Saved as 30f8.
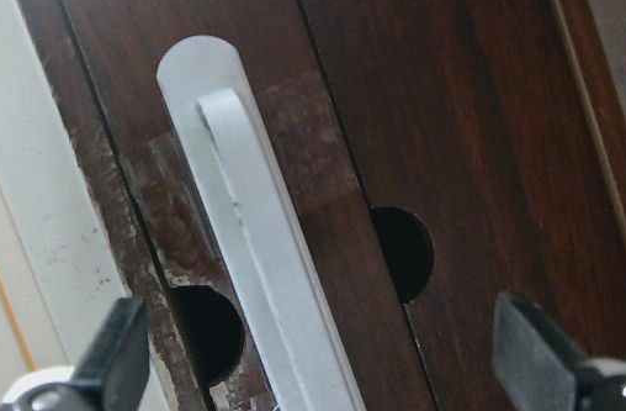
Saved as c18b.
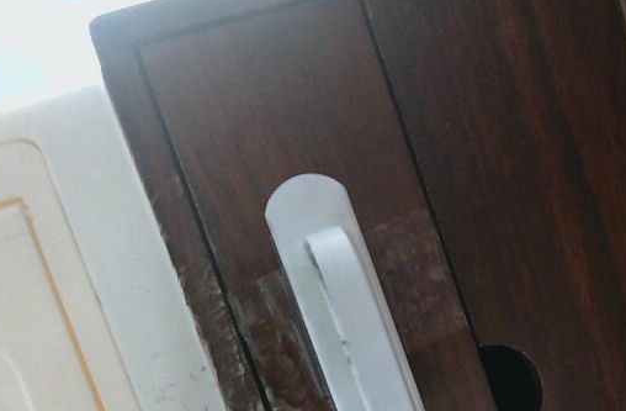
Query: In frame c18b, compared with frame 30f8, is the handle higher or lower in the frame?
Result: lower
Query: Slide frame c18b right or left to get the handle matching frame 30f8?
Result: left
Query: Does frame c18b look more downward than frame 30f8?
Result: no
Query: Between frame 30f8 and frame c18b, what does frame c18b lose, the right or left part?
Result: right
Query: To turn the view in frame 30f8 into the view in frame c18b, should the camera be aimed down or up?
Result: up
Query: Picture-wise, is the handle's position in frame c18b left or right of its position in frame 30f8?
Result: right
